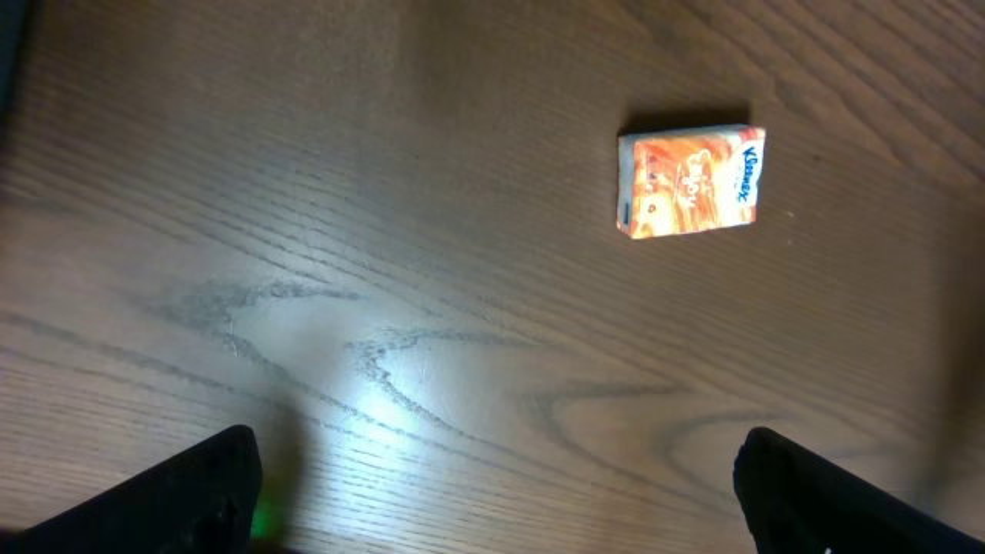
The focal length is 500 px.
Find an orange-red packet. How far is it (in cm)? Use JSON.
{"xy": [688, 170], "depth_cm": 25.8}
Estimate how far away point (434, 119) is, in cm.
25.7
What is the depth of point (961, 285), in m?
0.34
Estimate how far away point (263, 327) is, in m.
0.28
